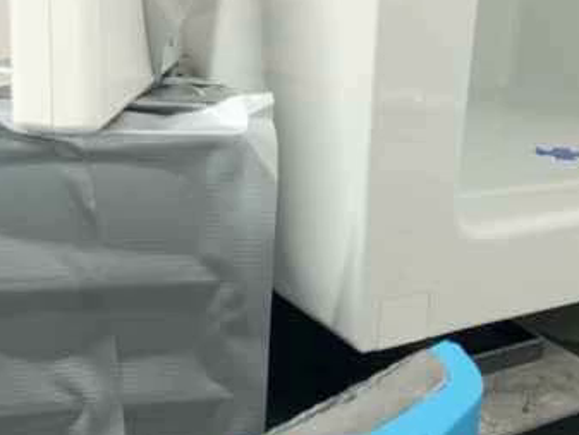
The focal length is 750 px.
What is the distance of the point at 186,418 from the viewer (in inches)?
8.54

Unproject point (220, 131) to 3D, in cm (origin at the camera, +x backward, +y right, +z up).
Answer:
(-19.5, -1.7, 2.2)

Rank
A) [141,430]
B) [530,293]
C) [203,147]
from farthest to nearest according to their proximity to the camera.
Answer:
[530,293], [141,430], [203,147]

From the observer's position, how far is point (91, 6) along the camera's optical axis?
7.29 inches

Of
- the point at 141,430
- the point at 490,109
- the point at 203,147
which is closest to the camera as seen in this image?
the point at 203,147

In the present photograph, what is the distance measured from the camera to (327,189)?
0.228m

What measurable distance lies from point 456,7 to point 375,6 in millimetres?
24

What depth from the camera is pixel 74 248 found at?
199mm

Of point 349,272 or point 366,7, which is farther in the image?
point 349,272

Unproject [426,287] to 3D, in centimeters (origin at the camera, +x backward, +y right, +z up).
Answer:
(-22.9, 4.3, -2.2)

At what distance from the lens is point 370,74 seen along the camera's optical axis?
206mm

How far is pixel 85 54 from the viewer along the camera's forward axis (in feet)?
0.603

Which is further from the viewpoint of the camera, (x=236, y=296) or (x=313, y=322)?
(x=313, y=322)

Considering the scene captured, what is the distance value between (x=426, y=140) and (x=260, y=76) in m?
0.074

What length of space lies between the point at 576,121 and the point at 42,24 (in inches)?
13.88

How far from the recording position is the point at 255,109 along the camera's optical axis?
0.656ft

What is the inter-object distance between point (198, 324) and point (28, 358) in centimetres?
4.5

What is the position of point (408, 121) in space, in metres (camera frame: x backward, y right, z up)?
(-0.212, 0.034, 0.027)

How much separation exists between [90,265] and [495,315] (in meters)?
0.129

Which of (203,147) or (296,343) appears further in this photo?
(296,343)

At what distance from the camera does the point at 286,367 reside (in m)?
0.264

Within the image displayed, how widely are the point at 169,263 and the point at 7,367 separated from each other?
0.051m

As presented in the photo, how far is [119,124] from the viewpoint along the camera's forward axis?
195mm
